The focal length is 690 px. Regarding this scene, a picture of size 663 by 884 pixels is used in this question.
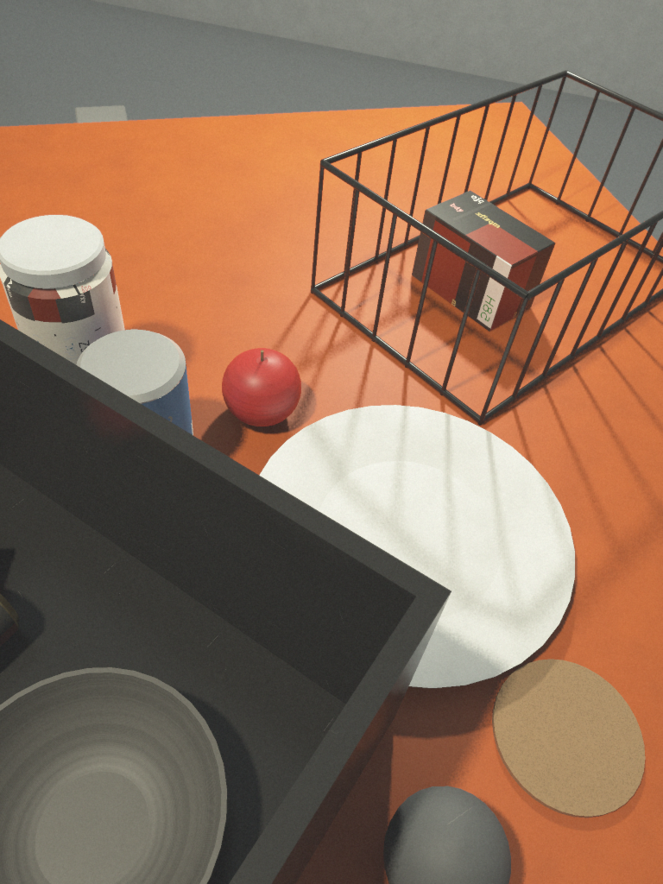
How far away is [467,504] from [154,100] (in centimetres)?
282.5

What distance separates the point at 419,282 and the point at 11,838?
598mm

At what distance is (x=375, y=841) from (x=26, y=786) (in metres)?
0.201

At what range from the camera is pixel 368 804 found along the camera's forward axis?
1.347ft

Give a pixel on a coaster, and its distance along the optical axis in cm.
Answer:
[568,738], 44.1 cm

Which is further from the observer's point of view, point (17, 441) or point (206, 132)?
point (206, 132)

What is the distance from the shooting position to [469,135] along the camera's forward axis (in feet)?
3.203

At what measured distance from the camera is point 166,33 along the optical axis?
3283mm

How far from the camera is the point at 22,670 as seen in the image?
1.447ft

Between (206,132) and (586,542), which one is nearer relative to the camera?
(586,542)

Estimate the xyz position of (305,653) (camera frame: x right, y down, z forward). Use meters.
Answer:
(-0.016, 0.131, 0.429)

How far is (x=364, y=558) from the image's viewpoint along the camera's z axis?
32.2 centimetres

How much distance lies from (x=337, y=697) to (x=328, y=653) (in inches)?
2.14

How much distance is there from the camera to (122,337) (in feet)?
1.611

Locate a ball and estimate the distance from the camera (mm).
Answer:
(445, 841), 342 mm

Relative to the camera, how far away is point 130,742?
40.9 cm

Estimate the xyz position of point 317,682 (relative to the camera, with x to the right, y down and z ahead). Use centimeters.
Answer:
(-0.9, 15.6, 44.9)

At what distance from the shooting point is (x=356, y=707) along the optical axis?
0.278 meters

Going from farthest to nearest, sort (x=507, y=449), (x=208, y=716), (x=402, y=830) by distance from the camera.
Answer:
(x=507, y=449) > (x=208, y=716) > (x=402, y=830)
